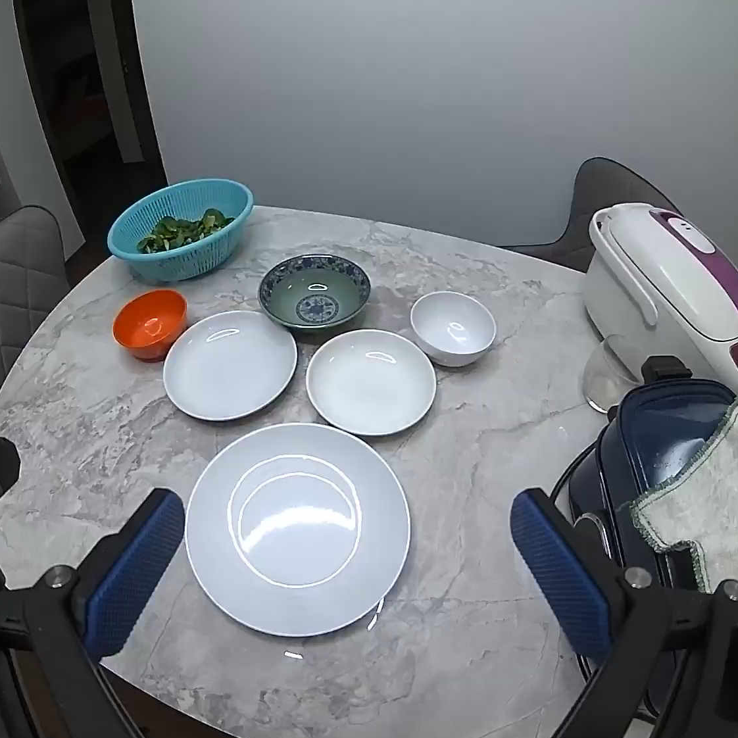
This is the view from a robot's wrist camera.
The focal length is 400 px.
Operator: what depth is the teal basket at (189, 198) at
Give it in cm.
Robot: 68.7
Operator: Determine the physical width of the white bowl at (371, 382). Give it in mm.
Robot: 155
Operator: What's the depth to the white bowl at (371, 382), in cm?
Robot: 49.7
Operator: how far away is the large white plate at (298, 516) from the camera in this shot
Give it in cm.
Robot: 39.6
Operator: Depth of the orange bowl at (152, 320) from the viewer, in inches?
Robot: 21.4
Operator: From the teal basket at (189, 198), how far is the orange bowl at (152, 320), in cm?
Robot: 30.0
